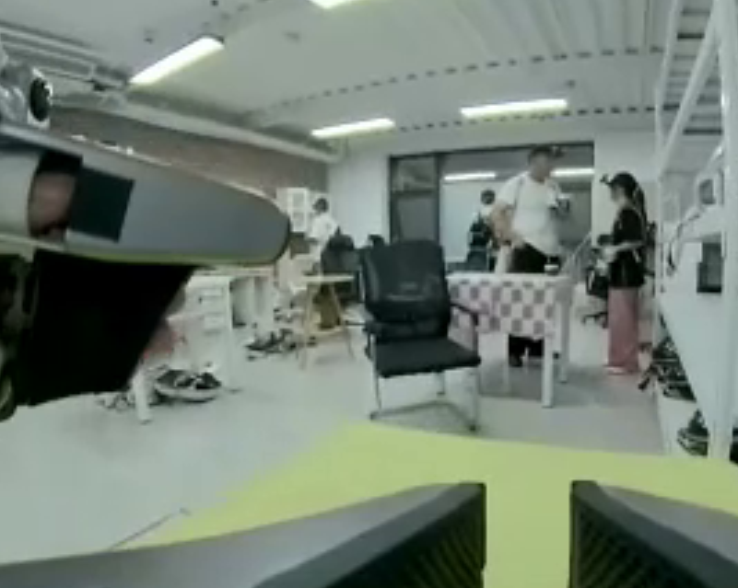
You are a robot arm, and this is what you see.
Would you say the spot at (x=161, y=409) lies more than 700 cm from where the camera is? Nope.
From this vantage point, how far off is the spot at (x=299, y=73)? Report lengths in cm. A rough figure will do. It's about 437 cm away.
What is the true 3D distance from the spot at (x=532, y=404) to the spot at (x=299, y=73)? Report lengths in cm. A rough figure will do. Roughly 406 cm in a straight line.
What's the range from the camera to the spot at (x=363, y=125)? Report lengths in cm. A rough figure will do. The camera is 494 cm from the spot at (x=363, y=125).
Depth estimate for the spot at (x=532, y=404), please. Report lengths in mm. That's 2266 mm.
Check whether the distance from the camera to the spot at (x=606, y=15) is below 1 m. Nope.
